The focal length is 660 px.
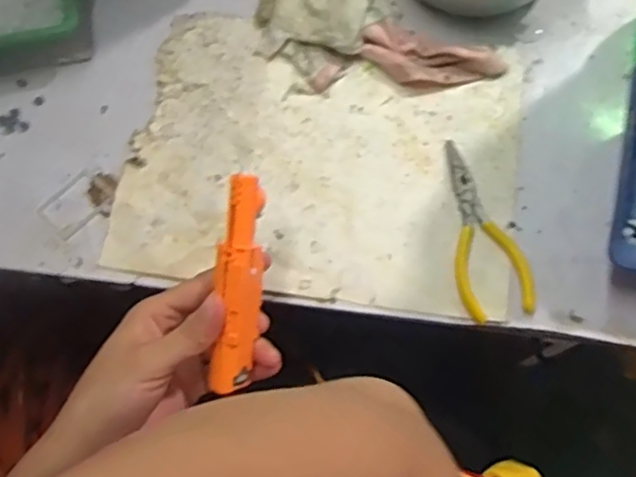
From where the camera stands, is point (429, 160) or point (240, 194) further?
point (429, 160)

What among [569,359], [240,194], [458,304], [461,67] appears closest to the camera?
[240,194]

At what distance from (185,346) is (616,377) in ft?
2.816

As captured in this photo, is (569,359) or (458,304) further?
(569,359)

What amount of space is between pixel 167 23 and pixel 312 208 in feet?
0.612

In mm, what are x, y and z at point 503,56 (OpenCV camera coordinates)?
(140, -138, 483)

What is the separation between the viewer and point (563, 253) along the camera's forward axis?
1.450 ft

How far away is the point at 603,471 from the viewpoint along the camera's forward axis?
0.997 m

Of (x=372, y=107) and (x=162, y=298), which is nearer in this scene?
(x=162, y=298)

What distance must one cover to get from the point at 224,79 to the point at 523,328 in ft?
0.912

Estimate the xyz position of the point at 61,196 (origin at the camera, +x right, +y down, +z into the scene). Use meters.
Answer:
(-0.178, -0.030, 0.472)

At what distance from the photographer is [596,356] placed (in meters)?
1.012

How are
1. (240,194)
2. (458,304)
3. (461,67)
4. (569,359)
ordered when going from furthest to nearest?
(569,359), (461,67), (458,304), (240,194)

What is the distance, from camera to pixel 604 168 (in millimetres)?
453

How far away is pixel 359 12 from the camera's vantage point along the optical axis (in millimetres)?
474

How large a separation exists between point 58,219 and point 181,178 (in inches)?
3.41

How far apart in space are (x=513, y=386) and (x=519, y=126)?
634 millimetres

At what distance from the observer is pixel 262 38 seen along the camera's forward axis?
0.497 meters

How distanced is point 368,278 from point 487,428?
65.5 centimetres

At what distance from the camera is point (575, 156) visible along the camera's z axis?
45.8 centimetres

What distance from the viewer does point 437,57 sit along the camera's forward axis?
1.563 ft

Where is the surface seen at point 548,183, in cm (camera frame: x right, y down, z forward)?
(16.4, -3.9, 45.7)

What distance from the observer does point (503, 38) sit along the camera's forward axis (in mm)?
489
